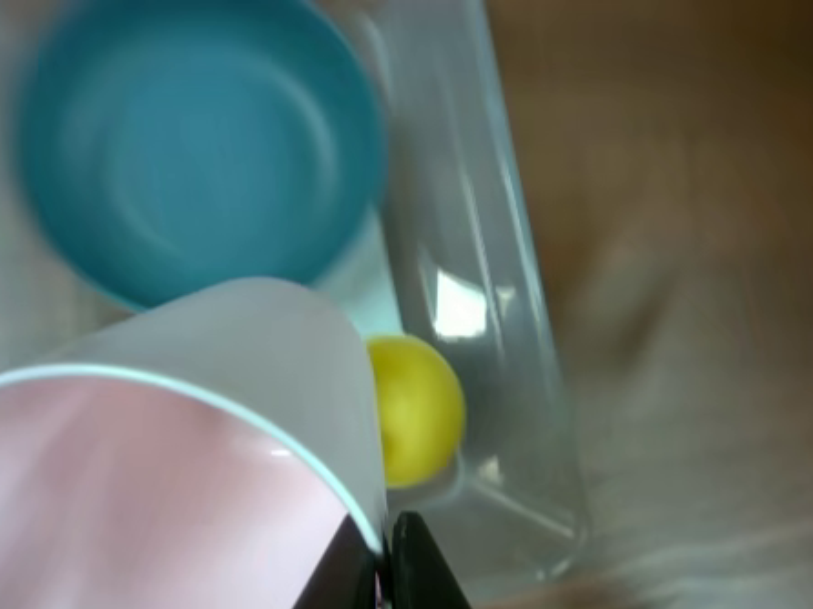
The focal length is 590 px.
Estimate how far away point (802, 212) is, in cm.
50.6
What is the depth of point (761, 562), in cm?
45.6
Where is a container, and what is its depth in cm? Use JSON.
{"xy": [507, 310], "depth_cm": 43.7}
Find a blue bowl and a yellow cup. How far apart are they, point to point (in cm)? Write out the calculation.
Blue bowl: at (197, 148), depth ~ 37.9 cm
Yellow cup: at (416, 405), depth ~ 29.4 cm
Offset across the image ~ 20.6 cm
Depth offset = 37.9 - 29.4 = 8.5 cm
Straight-line distance = sqrt(offset across the image**2 + depth offset**2) = sqrt(20.6**2 + 8.5**2) = 22.3 cm
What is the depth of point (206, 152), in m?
0.38
